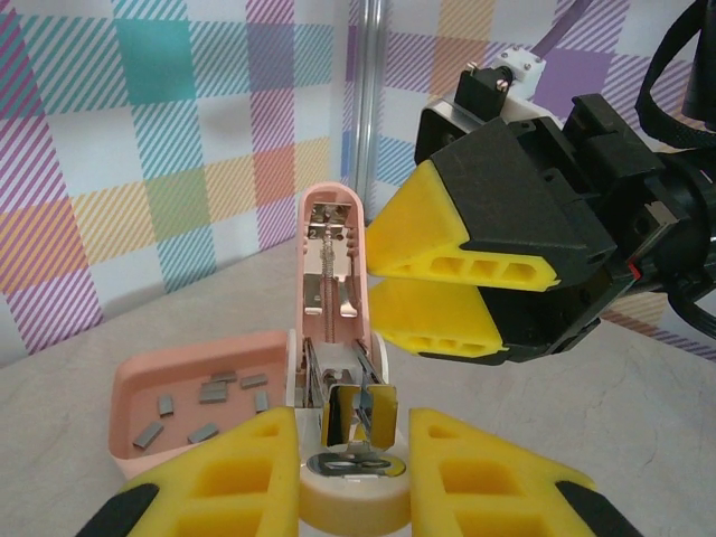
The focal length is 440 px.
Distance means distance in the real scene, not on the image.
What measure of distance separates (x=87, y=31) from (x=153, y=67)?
0.246 ft

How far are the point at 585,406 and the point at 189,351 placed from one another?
1.441 ft

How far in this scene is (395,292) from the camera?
19.7 centimetres

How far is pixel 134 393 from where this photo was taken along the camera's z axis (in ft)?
1.485

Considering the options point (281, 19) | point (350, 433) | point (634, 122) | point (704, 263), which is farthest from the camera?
point (281, 19)

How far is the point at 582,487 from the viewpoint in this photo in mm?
60

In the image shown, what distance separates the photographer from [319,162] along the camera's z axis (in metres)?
0.796

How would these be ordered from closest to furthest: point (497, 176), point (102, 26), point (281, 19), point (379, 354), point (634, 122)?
point (379, 354), point (497, 176), point (102, 26), point (634, 122), point (281, 19)

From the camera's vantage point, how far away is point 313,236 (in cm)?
14.3

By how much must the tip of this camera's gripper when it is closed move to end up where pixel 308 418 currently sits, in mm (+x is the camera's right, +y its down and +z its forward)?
(-10, -4, 0)

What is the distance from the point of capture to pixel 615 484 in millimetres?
401

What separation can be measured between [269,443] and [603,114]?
154mm

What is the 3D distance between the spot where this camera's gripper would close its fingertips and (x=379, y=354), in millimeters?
28

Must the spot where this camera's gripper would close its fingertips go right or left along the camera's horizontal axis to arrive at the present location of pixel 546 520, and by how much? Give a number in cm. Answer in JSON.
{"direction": "right", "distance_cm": 2.3}

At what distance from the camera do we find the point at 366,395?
8.5 centimetres

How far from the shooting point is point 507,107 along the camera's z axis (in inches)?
8.01

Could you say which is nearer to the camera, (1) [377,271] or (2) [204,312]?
(1) [377,271]

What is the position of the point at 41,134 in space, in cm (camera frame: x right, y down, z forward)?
(-31.7, -13.8, 44.5)

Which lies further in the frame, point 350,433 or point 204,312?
point 204,312

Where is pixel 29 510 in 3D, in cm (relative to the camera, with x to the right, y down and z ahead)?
(-25.8, 19.3, 34.9)

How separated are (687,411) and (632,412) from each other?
6.6cm

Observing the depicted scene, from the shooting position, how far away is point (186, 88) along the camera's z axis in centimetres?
55.0

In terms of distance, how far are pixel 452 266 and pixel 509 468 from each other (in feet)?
0.281

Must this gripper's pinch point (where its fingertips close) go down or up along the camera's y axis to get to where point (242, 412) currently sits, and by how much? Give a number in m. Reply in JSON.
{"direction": "down", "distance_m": 0.109}

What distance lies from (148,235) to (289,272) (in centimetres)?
21.3

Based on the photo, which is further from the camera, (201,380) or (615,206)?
(201,380)

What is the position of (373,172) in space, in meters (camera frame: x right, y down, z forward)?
(0.042, -0.192, 0.870)
